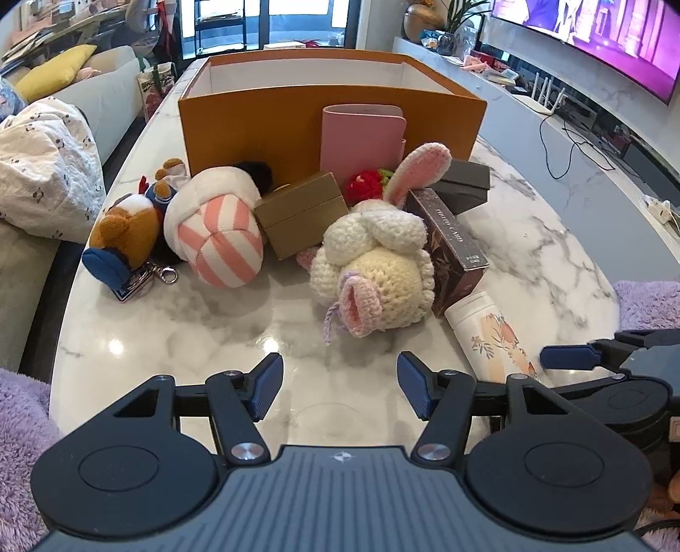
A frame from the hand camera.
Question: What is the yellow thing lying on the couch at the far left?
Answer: A pillow

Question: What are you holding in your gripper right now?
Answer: Nothing

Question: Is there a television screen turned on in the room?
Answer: Yes, a screen at the upper right is showing a picture.

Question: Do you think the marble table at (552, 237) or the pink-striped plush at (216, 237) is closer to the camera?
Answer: The pink-striped plush.

